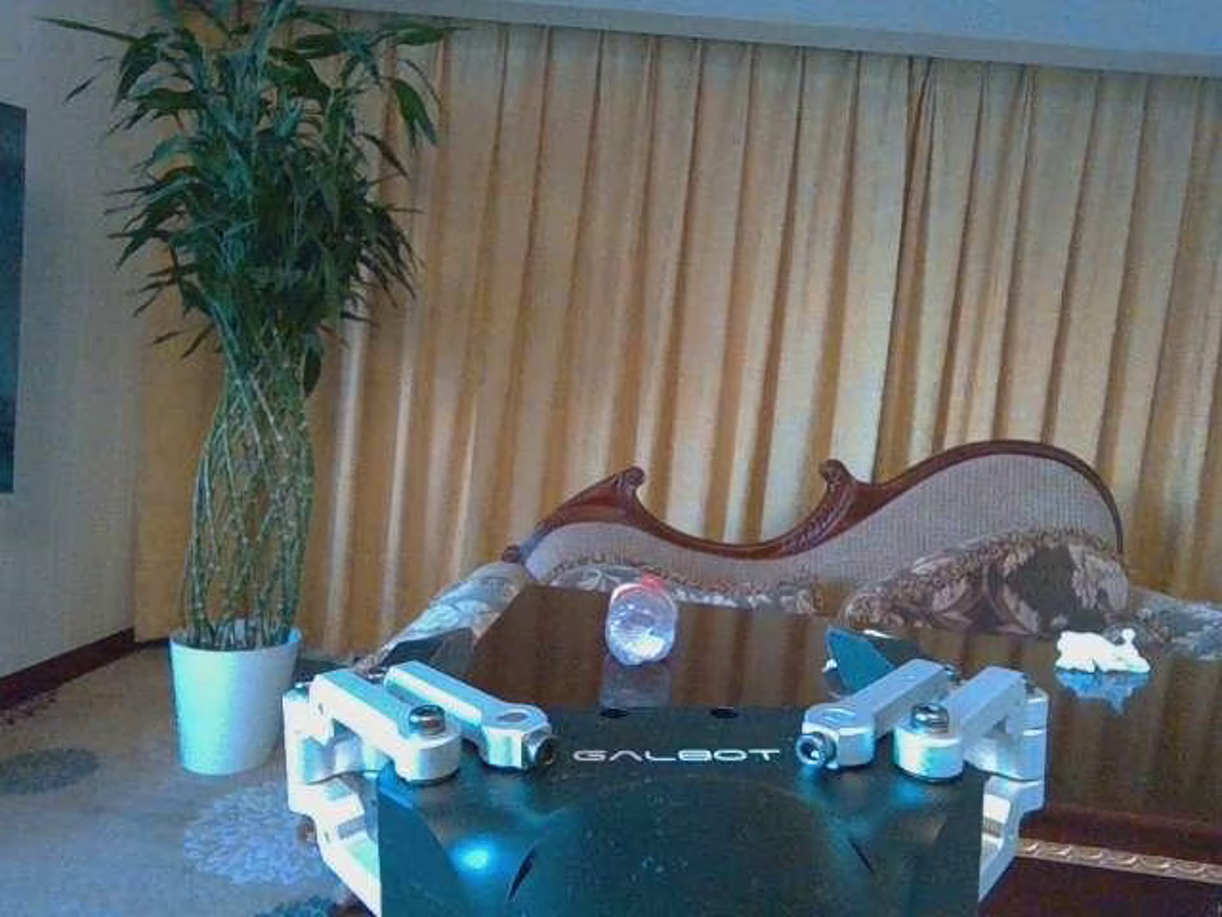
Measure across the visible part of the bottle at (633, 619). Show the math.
True size ≈ 6.6 cm
Edges: (606, 619), (676, 619)
Size in pixels = 676 - 606 = 70 px
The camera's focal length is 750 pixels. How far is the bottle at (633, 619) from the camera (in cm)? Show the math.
Depth = focal length × true size / size in pixels = 750 × 6.6 / 70 = 70.7 cm
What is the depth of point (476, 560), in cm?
270.1
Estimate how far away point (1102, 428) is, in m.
2.613
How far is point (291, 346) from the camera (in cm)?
203.6
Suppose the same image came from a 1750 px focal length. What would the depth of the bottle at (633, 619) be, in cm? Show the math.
Depth = focal length × true size / size in pixels = 1750 × 6.6 / 70 = 165.0 cm
